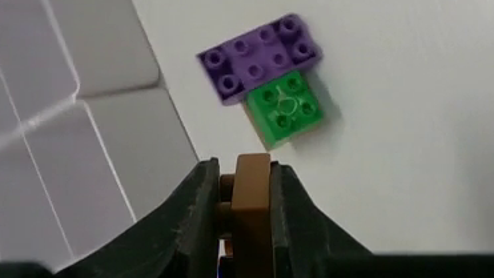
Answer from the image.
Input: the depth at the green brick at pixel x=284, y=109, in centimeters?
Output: roughly 28.5cm
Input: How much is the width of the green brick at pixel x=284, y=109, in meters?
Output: roughly 0.036m
